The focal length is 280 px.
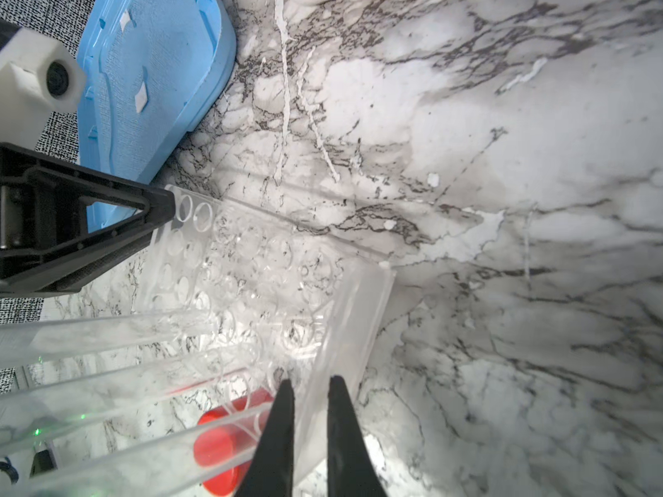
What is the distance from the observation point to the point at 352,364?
0.385 feet

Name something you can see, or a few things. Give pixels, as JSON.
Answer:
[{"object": "clear tube rack", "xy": [262, 276]}, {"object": "red-capped vial", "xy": [219, 447]}]

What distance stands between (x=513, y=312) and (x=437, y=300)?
0.023 metres

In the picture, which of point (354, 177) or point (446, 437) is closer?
point (446, 437)

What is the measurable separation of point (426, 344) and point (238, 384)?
10.6 cm

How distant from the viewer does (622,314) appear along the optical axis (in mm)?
87

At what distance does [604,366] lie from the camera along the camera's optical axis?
88 millimetres

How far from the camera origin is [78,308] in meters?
0.298

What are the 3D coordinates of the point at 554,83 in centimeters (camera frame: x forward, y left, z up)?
(9.9, -7.4, 5.2)

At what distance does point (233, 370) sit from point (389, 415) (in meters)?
0.090

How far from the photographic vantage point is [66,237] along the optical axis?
142mm

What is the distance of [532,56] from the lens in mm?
103

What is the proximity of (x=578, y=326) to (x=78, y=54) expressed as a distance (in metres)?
0.592

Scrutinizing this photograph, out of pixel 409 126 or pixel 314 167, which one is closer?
pixel 409 126

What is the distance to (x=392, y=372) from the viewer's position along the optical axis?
0.380 ft

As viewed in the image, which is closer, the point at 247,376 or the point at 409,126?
the point at 409,126

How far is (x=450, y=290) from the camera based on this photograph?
0.356 ft

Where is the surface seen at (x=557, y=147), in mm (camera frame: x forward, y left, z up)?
(97, -73, 31)
